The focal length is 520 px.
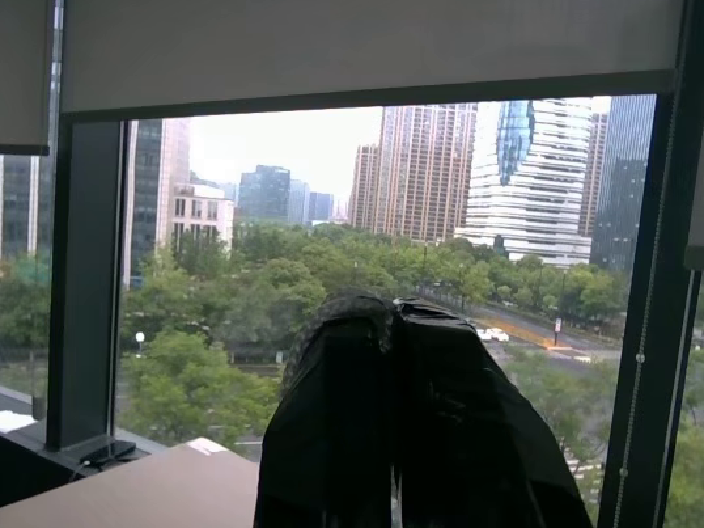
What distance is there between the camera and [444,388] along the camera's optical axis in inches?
2.66

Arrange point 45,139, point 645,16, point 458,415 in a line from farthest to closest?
point 45,139, point 645,16, point 458,415

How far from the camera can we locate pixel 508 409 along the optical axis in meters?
0.065

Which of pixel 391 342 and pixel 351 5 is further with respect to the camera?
pixel 351 5

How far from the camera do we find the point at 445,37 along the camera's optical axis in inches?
22.65

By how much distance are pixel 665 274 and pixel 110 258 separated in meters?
0.870

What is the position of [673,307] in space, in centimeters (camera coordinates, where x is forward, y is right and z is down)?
(53.5, 31.8, 4.3)

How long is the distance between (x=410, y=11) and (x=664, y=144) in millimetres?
300

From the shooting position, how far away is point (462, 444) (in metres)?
0.062

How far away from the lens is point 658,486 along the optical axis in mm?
586

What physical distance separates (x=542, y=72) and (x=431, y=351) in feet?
1.760

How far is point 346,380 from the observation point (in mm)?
66

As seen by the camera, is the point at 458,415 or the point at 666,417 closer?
the point at 458,415

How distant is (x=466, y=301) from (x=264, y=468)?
81.3 cm

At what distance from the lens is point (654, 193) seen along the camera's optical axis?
0.539 m

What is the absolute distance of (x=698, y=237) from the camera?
0.509 meters

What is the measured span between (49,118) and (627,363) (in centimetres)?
93.8

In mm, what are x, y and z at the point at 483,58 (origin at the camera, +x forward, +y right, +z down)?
(560, 138, -218)

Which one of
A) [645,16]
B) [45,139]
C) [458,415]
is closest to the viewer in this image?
[458,415]

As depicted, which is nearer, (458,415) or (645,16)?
(458,415)

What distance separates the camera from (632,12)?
50.4 cm

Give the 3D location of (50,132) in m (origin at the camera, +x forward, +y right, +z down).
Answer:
(0.871, -0.526, -0.228)
